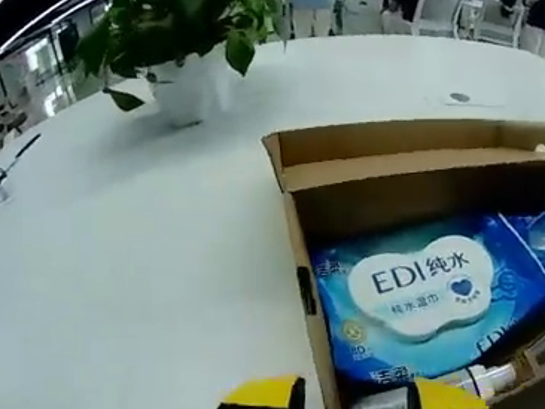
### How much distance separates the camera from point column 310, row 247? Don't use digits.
twenty-three centimetres

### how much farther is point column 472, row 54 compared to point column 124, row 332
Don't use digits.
forty-eight centimetres

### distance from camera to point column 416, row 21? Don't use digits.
two hundred two centimetres

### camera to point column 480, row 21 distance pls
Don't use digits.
two hundred twenty-one centimetres

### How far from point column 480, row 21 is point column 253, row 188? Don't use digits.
three hundred twenty-four centimetres

